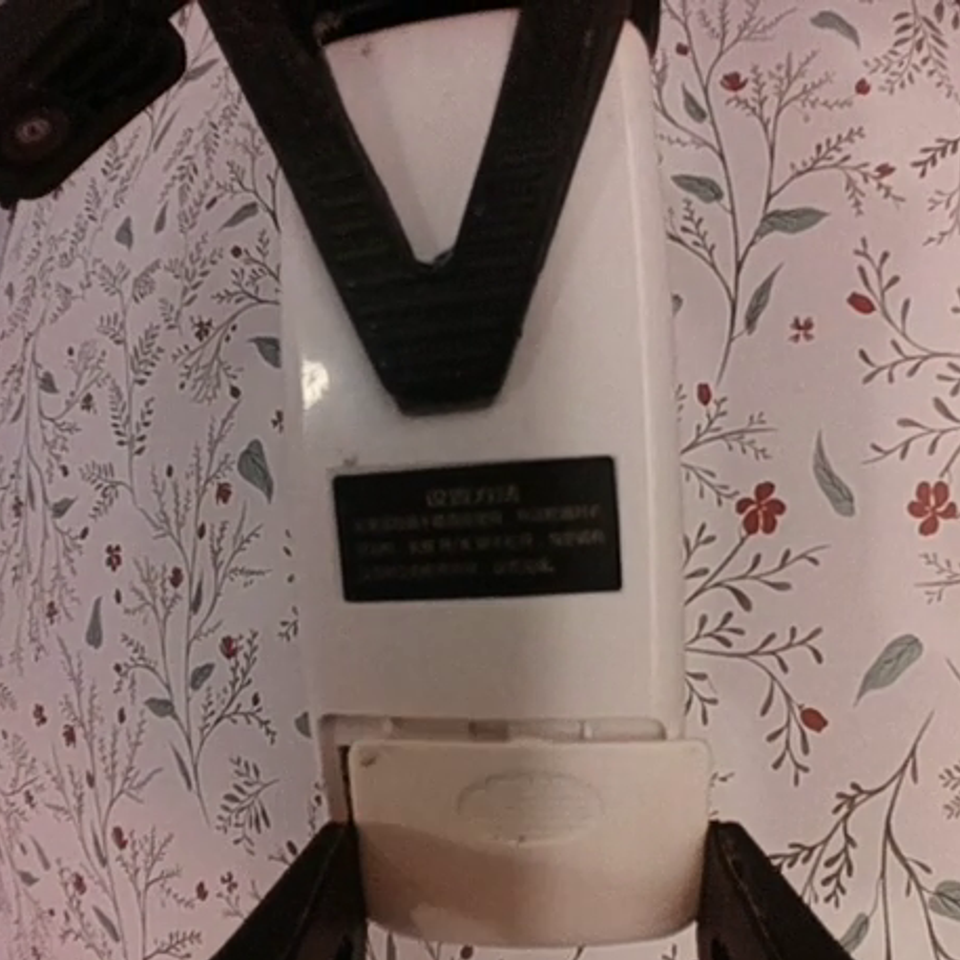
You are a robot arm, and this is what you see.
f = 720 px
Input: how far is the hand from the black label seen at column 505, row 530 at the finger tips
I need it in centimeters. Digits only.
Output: 4.8
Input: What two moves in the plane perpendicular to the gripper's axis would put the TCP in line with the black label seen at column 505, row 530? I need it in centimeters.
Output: left: 0.3, up: 4.5
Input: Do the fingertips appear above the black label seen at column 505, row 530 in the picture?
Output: no
